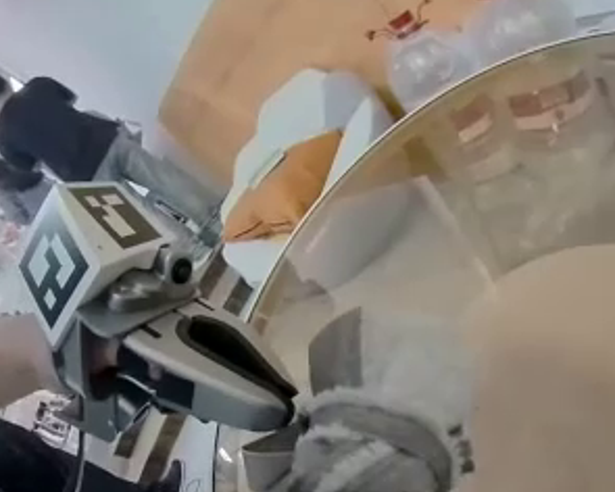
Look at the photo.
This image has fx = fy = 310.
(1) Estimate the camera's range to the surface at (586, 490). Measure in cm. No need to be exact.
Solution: 17 cm
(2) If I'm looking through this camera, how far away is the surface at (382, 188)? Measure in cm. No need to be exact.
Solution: 43 cm
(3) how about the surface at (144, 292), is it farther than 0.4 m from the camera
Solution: no
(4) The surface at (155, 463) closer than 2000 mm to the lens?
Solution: yes
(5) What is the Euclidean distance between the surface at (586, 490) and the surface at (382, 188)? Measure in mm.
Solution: 442 mm
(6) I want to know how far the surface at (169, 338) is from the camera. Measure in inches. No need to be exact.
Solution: 6 in
